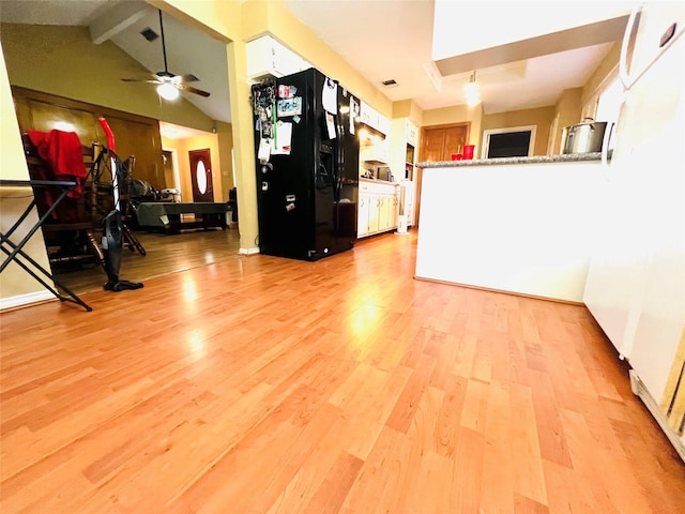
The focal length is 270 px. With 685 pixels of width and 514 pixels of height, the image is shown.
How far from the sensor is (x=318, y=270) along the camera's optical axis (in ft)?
8.28

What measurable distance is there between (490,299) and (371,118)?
12.6 ft

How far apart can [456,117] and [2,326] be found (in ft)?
22.0

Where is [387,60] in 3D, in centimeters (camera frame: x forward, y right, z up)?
(377, 64, 276)

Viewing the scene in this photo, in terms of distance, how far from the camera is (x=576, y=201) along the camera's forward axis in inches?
65.9

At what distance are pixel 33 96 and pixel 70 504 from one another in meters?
6.47

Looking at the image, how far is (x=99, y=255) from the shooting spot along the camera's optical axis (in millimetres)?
2375

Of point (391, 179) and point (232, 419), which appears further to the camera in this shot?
point (391, 179)

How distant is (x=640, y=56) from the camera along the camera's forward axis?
1164 millimetres

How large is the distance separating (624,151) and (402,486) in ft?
5.59

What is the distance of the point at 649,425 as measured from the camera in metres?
0.82

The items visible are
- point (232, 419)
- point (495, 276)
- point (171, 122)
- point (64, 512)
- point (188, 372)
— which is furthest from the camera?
point (171, 122)

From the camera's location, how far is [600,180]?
5.18 feet

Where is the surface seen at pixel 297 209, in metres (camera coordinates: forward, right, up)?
(2.80, -0.47, 0.50)

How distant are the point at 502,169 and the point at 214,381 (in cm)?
207

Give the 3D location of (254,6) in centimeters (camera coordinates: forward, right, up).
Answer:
(264, -87, 246)

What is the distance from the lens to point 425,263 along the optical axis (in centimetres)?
222

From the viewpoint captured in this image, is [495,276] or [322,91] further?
[322,91]

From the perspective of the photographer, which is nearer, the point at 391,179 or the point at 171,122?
the point at 391,179

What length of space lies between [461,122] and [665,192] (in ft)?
17.9

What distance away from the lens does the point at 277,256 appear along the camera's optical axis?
303 cm

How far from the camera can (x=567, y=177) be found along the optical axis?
1.67 meters

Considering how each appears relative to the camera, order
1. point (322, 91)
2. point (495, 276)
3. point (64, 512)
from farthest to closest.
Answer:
point (322, 91)
point (495, 276)
point (64, 512)
